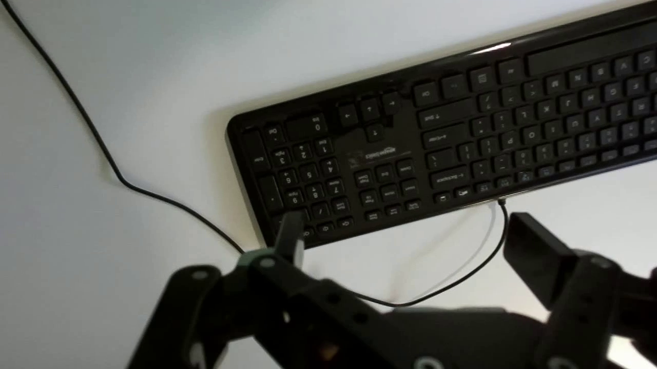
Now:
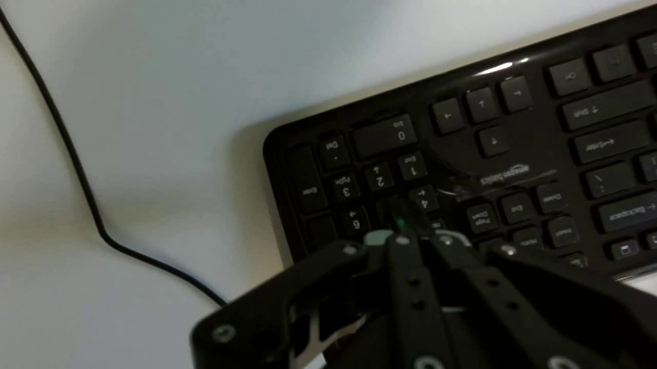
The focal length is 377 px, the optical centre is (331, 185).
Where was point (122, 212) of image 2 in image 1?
[131, 164]
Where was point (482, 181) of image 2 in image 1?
[366, 156]
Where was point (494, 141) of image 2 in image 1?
[375, 133]
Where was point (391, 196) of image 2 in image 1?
[310, 164]
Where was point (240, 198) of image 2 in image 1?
[212, 157]
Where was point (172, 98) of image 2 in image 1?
[160, 87]
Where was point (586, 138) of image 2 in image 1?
[430, 133]
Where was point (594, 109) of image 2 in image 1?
[437, 116]
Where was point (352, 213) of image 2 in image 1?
[285, 173]
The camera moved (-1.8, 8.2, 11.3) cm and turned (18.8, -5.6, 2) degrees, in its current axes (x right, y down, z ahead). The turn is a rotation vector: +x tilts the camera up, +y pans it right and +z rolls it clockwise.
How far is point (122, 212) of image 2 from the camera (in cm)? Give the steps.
In image 1: (131, 164)
Lens distortion: small
Without the rotation = (131, 164) rotated by (-18.8, 5.6, -2) degrees = (171, 295)
Disparity in y = 295 - 212 = 83 px
Pixels from centre = 295 - 185 = 110 px
Depth = (focal length * move down - pixels from centre * move ahead) / disparity = (377 * 8.2 - 110 * 11.3) / 83 = (3091.4 - 1243) / 83 = 1848.4 / 83 = 22.3 cm
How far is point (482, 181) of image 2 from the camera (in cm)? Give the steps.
In image 1: (366, 156)
Lens distortion: small
Without the rotation = (366, 156) rotated by (-18.8, 5.6, -2) degrees = (407, 280)
Disparity in y = 280 - 181 = 99 px
Pixels from centre = 280 - 185 = 95 px
Depth = (focal length * move down - pixels from centre * move ahead) / disparity = (377 * 8.2 - 95 * 11.3) / 99 = (3091.4 - 1073.5) / 99 = 2017.9 / 99 = 20.4 cm
